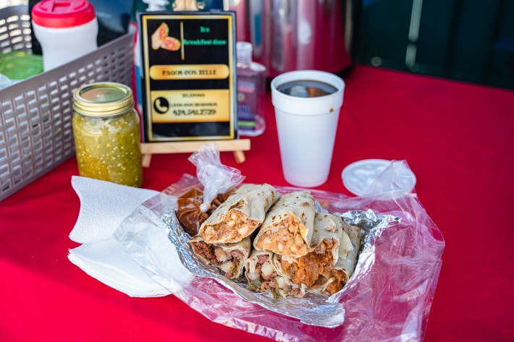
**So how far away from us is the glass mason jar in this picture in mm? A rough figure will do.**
959

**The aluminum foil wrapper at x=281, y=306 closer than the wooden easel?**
Yes

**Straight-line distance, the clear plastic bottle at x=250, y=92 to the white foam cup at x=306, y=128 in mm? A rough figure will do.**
176

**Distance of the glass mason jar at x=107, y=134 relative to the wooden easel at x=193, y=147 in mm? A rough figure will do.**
151

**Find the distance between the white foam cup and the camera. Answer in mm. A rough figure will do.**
992

